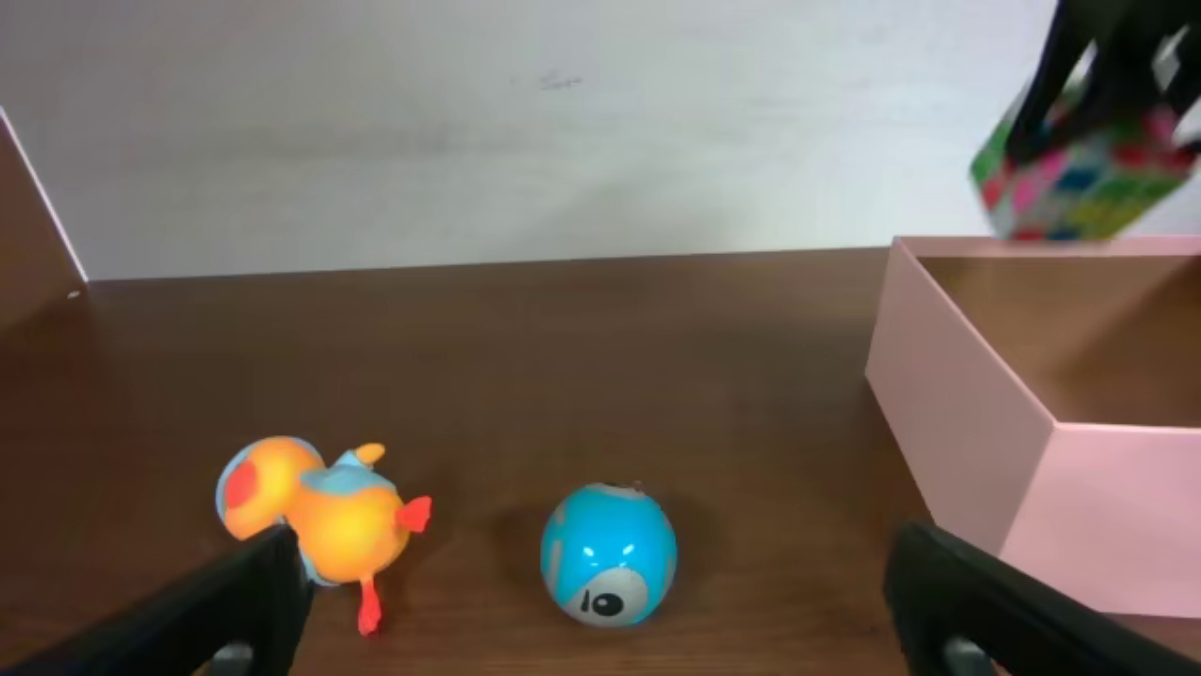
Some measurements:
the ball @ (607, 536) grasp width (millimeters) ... 56
